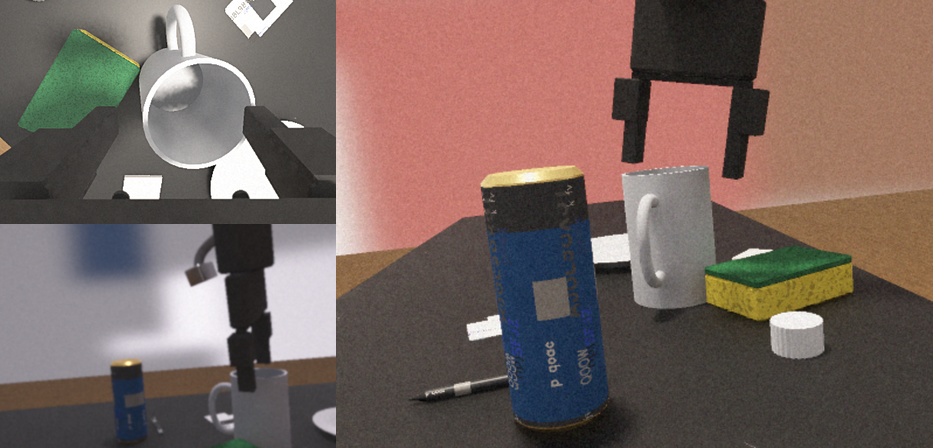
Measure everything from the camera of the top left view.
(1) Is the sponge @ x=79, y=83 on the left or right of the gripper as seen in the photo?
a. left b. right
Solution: a.
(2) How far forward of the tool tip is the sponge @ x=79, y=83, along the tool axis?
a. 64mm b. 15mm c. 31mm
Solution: a.
